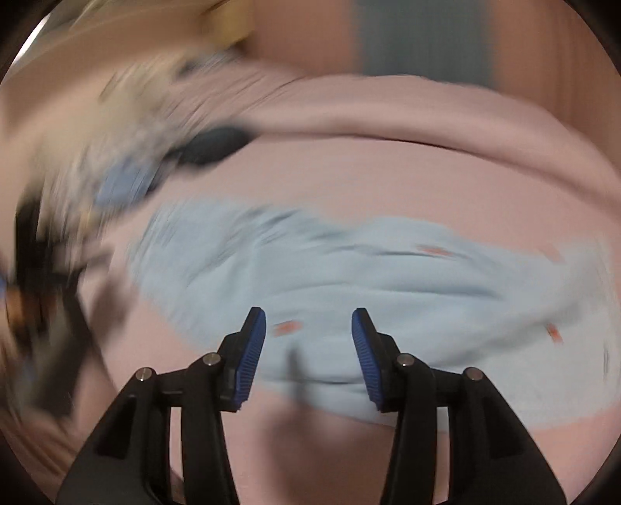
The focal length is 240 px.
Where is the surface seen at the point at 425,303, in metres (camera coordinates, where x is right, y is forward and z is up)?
(0.090, 0.170, -0.040)

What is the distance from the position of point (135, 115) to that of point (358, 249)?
1212 mm

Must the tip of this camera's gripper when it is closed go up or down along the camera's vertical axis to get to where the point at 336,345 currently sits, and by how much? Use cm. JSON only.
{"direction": "down", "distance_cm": 3.0}

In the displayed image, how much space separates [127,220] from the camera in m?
0.42

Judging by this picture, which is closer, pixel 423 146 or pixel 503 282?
pixel 503 282

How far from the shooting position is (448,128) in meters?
0.38

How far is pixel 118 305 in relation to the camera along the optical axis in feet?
0.76

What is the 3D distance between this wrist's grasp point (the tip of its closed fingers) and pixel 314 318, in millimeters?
55

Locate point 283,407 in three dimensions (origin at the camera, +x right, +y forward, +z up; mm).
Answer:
(-19, 137, -105)

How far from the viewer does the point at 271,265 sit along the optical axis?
0.23m

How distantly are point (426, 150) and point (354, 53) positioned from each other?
1.01m

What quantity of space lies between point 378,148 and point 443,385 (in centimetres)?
44.0

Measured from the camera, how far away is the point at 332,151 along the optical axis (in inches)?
17.15

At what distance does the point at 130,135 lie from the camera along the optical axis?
62.0cm

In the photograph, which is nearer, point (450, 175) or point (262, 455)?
point (262, 455)

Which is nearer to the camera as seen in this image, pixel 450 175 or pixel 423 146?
pixel 450 175

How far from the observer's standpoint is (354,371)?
0.15m

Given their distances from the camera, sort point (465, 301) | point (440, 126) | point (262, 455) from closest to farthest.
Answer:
1. point (262, 455)
2. point (465, 301)
3. point (440, 126)

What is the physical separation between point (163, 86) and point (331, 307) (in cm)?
123.5

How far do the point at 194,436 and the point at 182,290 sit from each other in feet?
0.70

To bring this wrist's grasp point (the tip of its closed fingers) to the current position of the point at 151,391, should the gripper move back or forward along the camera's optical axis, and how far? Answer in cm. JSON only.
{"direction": "back", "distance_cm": 7.4}

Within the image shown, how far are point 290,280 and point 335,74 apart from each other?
1.34 metres

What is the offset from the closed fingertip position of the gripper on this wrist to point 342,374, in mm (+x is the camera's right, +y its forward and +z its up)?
(20, 17, -46)

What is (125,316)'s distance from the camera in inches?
8.52

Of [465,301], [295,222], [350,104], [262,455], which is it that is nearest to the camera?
[262,455]

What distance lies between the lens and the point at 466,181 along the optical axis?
0.928 ft

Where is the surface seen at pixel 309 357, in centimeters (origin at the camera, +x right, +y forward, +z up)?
(-0.1, 16.0, -7.5)
